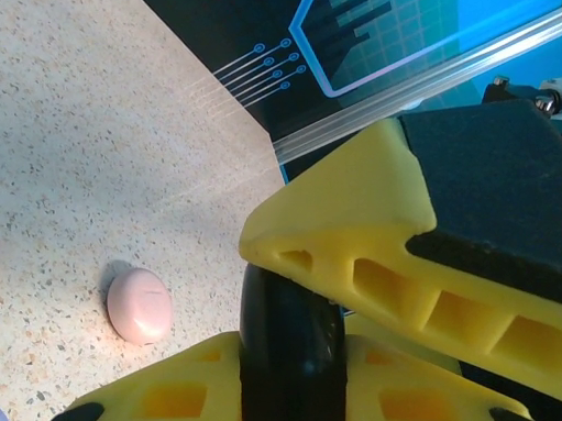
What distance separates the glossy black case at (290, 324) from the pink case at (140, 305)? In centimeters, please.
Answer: 21.4 centimetres
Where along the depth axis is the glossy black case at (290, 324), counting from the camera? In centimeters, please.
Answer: 7.2 centimetres
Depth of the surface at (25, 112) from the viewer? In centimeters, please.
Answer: 26.7 centimetres
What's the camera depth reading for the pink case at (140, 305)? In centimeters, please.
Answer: 26.4 centimetres
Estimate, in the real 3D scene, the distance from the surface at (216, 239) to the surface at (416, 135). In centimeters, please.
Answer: 38.6 centimetres
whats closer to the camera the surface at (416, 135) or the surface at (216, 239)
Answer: the surface at (416, 135)
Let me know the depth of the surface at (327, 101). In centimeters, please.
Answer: 83.6 centimetres
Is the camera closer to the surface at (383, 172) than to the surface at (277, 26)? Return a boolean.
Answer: true
